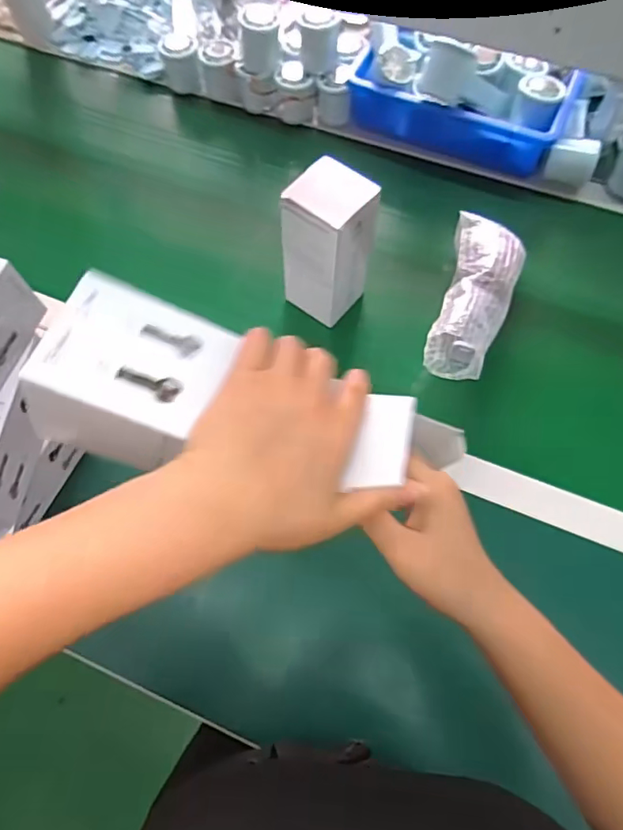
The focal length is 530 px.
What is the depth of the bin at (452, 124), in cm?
73.5
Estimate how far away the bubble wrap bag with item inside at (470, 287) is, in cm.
60.8
